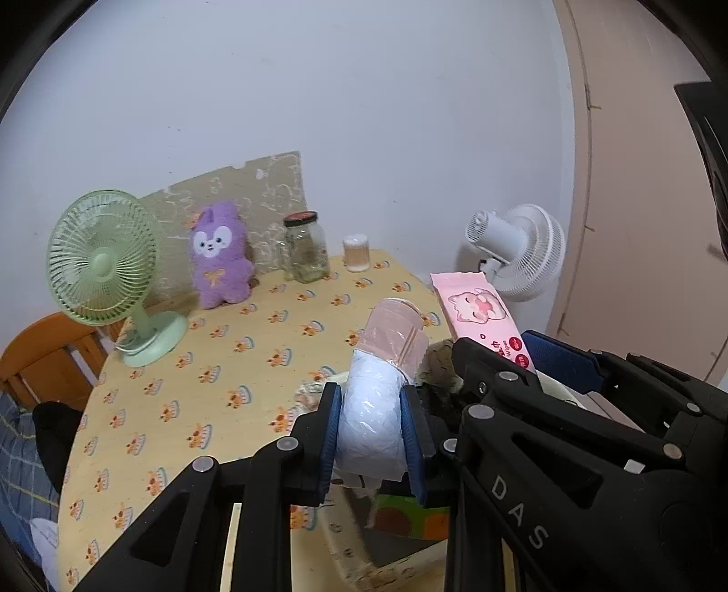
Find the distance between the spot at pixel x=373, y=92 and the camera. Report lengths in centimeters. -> Estimated at 51.8cm.
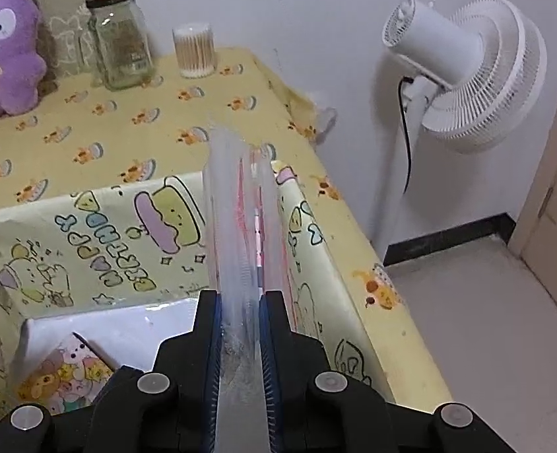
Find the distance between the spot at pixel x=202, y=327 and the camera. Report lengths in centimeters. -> Estimated at 10.0cm.
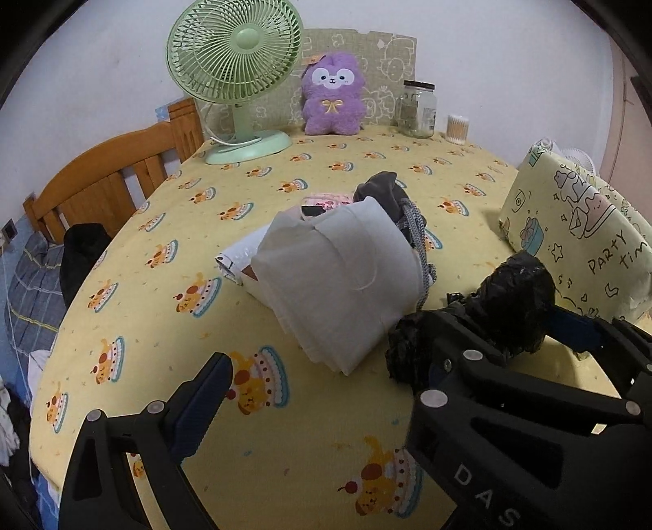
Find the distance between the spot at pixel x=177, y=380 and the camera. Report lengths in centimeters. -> Estimated at 11.9cm.
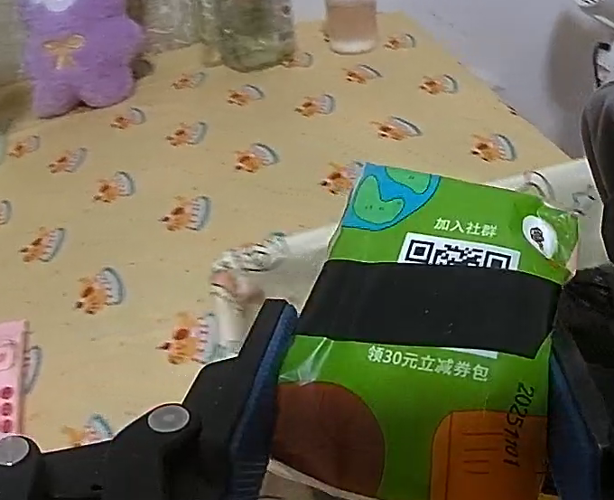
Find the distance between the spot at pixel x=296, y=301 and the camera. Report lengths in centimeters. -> Estimated at 22.3cm.
